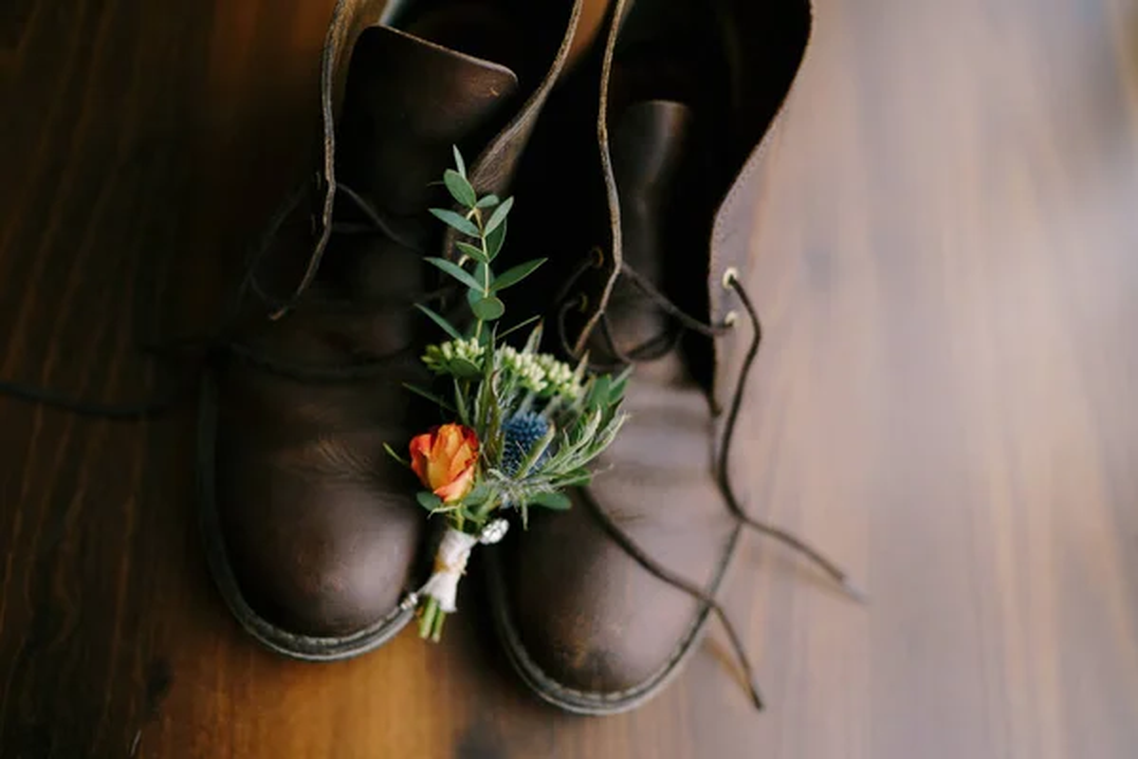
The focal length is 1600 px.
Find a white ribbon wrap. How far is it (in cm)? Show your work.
Pixel: (448, 568)
Endpoints: (439, 606), (459, 532)
Apparent span = √((459 − 439)² + (606 − 532)²) = 77 px
True span ≈ 3.4 cm
Distance from the camera = focal length × true span ÷ apparent span = 1600 × 3.4 ÷ 77 = 70.6 cm
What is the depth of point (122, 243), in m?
0.810
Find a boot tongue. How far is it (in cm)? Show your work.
Pixel: (645, 211)
Endpoints: (638, 370), (657, 101)
Apparent span = √((657 − 638)² + (370 − 101)²) = 270 px
True span ≈ 12.1 cm
Distance from the camera = focal length × true span ÷ apparent span = 1600 × 12.1 ÷ 270 = 71.7 cm
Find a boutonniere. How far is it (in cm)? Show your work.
Pixel: (497, 407)
Endpoints: (437, 638), (456, 148)
Apparent span = √((456 − 437)² + (638 − 148)²) = 490 px
True span ≈ 20.7 cm
Distance from the camera = focal length × true span ÷ apparent span = 1600 × 20.7 ÷ 490 = 67.6 cm
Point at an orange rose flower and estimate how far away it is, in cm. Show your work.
Pixel: (446, 460)
Endpoints: (442, 425), (450, 501)
Apparent span = √((450 − 442)² + (501 − 425)²) = 76 px
True span ≈ 3.1 cm
Distance from the camera = focal length × true span ÷ apparent span = 1600 × 3.1 ÷ 76 = 65.3 cm
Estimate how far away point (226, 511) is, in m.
0.717
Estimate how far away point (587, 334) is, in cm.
72.4
